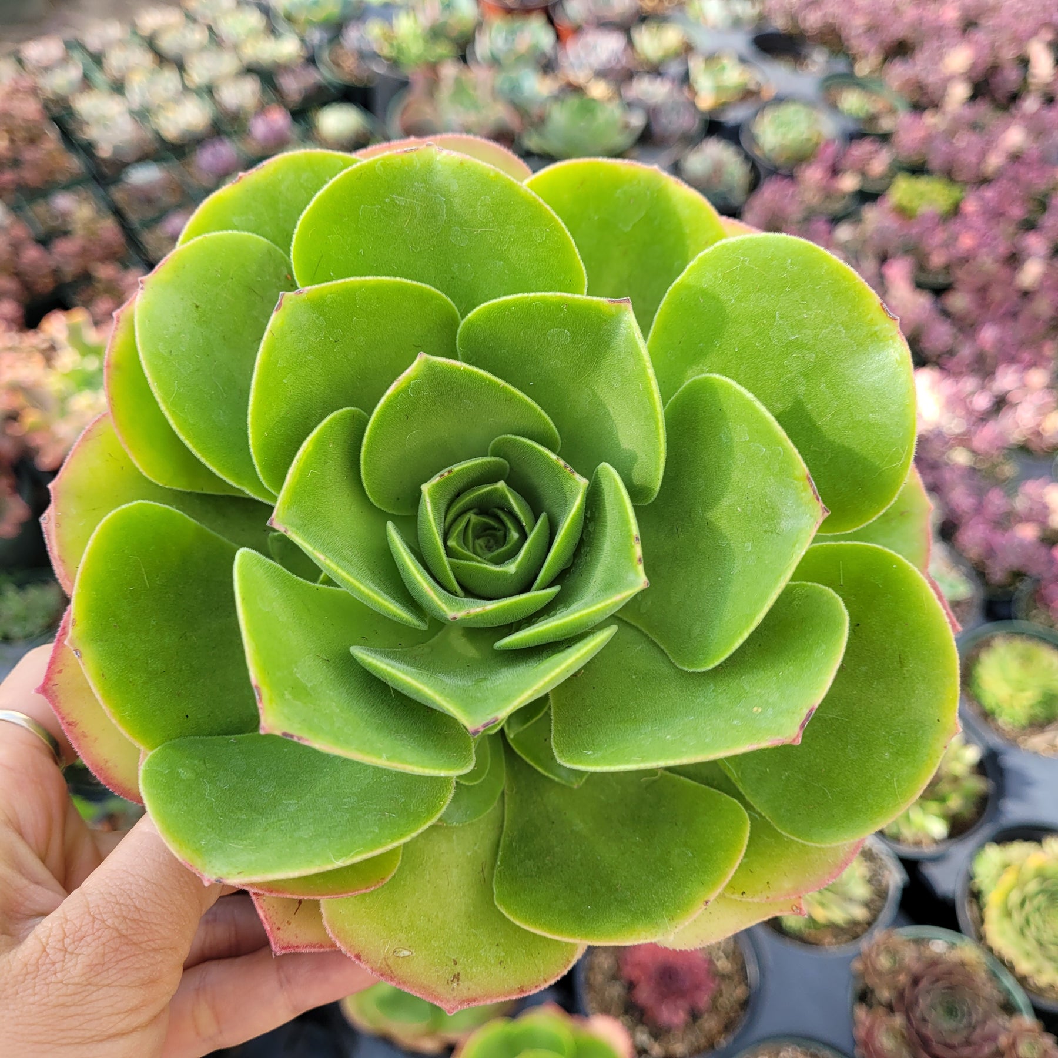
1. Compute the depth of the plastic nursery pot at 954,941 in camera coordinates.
Approx. 477 mm
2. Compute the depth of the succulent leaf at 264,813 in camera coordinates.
Approx. 249 mm
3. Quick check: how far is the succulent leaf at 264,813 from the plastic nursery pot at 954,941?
Approx. 354 mm
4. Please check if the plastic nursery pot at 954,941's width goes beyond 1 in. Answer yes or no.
Yes
